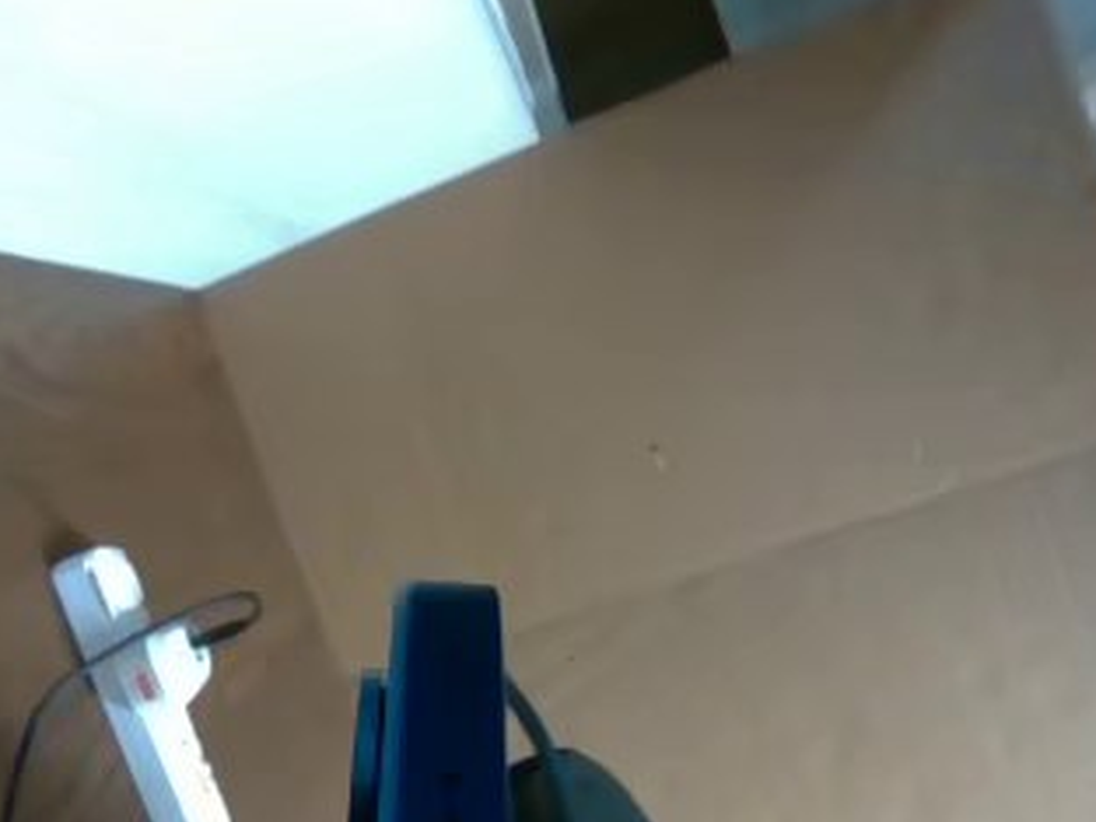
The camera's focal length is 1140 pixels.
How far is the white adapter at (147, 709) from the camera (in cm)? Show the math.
Physical size ≈ 6.1 cm
Opposite edges: (110, 725), (200, 687)
Apparent size = √((200 - 110)² + (725 - 687)²) = 98 px
Depth = focal length · physical size / apparent size = 1140 · 6.1 / 98 = 71.0 cm
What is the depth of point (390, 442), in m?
1.064
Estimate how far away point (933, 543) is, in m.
0.960
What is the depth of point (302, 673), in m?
1.039
